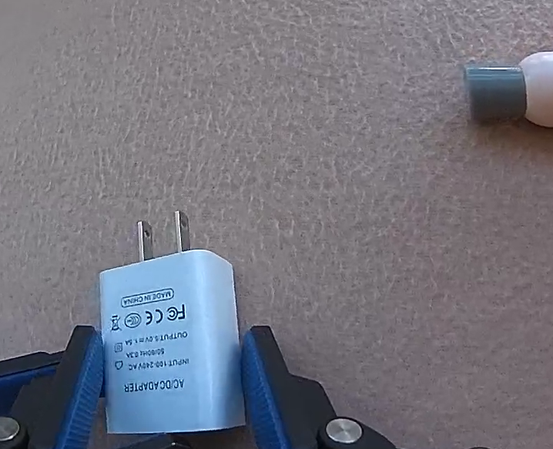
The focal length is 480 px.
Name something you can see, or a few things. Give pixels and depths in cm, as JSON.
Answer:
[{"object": "grey cap", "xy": [496, 94], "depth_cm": 11.5}, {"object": "pink table mat", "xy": [241, 69], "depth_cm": 15.8}, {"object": "white AC adapter", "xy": [170, 348], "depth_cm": 11.1}]

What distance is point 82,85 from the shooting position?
7.15 inches

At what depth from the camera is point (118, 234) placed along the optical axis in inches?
6.09

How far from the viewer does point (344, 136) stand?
13.9cm

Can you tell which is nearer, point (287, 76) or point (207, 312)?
point (207, 312)

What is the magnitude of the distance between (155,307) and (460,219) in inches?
3.30

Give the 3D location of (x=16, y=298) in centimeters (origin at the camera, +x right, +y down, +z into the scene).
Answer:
(-9.9, 2.9, 16.2)

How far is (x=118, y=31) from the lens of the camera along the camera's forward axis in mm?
185

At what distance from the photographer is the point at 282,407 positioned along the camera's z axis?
8.8 cm

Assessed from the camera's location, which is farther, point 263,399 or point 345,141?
point 345,141

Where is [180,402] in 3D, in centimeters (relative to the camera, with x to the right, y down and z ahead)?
(-2.1, 4.2, 10.6)

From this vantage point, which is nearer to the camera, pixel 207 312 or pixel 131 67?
pixel 207 312

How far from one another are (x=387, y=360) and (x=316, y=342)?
20 mm

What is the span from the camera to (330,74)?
0.146 meters

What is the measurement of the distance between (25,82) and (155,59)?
0.250 ft

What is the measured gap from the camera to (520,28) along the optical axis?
0.129 metres

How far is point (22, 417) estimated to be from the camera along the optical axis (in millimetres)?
76

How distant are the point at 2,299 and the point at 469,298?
0.544 ft
